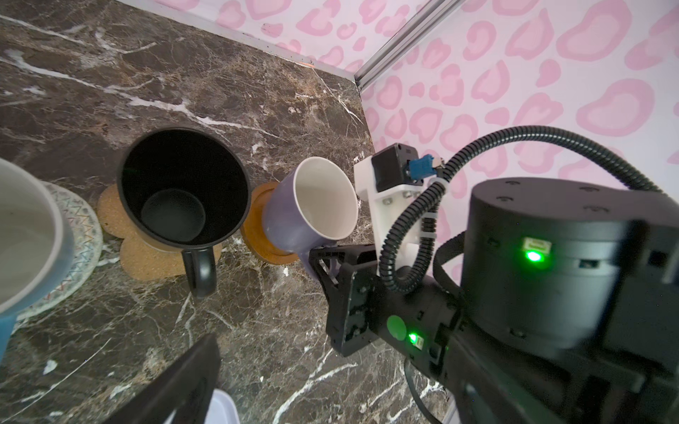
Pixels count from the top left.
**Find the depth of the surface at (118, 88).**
approx. 25.7 centimetres

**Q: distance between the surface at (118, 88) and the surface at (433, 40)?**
approx. 54.6 centimetres

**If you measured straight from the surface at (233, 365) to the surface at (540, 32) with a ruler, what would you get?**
approx. 62.6 centimetres

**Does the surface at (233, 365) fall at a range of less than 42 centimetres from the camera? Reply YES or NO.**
YES

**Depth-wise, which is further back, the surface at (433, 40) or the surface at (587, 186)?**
the surface at (433, 40)

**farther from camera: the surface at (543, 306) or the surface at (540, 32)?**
the surface at (540, 32)

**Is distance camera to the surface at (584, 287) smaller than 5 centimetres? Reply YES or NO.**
NO

